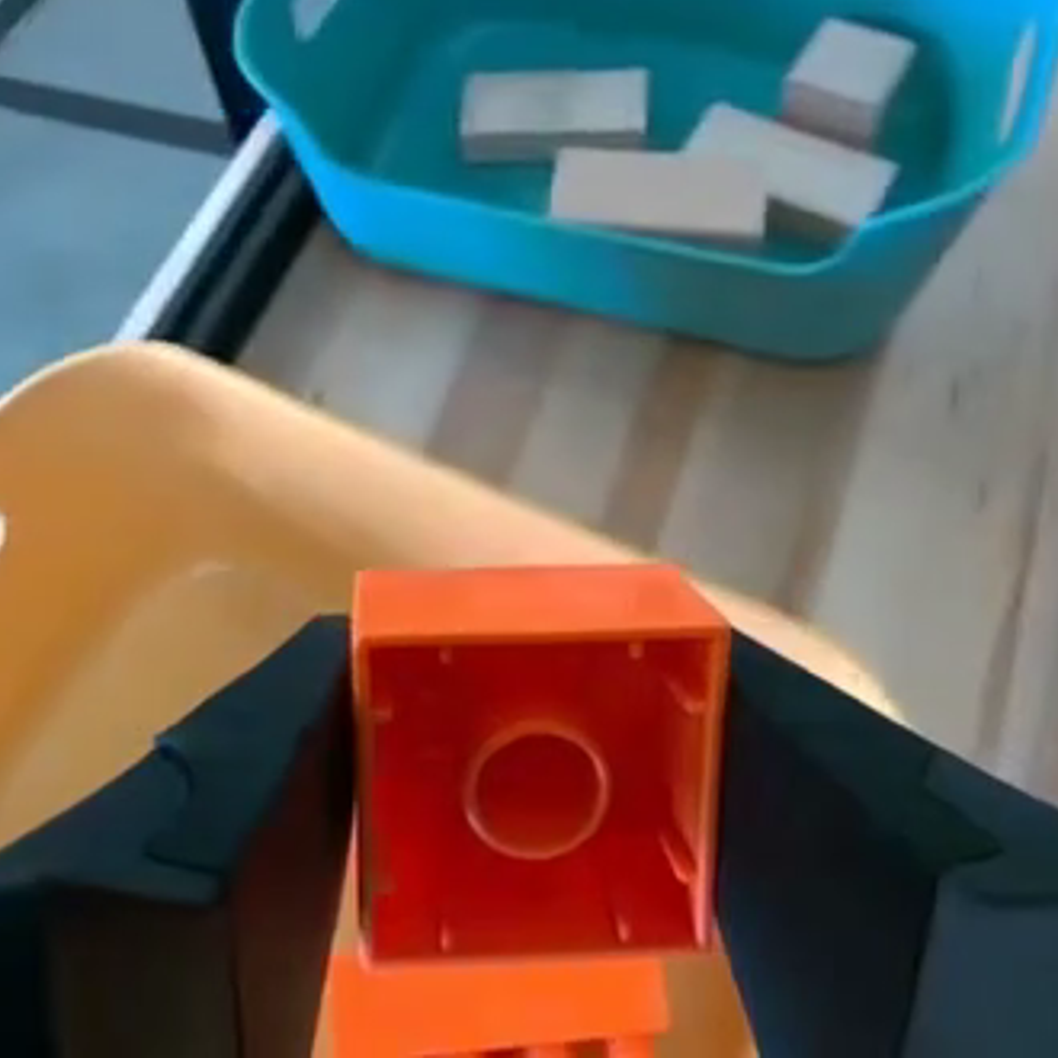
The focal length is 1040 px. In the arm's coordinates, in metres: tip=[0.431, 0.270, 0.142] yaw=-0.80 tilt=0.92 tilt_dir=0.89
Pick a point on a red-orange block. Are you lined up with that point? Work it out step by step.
Red-orange block: at (537, 803)
Spot straight below the gripper: (527, 672)
Error right in the picture ≈ 0.001 m
Error up in the picture ≈ -0.016 m
Picture right, in the arm's axes = (cos(yaw), sin(yaw)) = (cos(-0.80), sin(-0.80)) = (0.697, -0.717)
Picture up, in the arm's axes = (-sin(yaw), cos(yaw)) = (0.717, 0.697)
Move = error right * picture right + error up * picture up = 0.001 * (0.697, -0.717) + (-0.016) * (0.717, 0.697) = (-0.011, -0.012) m
Goal = tip + move = (0.431, 0.270) + (-0.011, -0.012) = (0.420, 0.258) m
Distance to move = sqrt((-0.011)^2 + (-0.012)^2) = 0.016 m
Lined up (within 0.02 m)? 0.016 < 0.02, so yes
